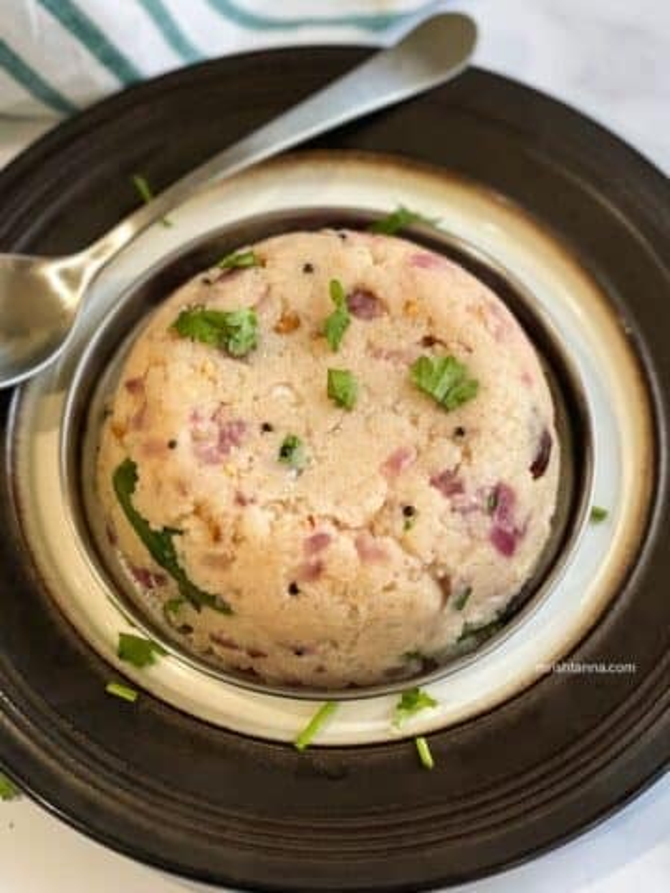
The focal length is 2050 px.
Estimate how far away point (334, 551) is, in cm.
39.8
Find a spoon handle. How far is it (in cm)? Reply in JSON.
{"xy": [322, 114], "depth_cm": 45.7}
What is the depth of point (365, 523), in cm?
40.0
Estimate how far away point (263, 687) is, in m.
0.405
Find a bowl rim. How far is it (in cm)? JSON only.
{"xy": [345, 222], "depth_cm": 45.4}
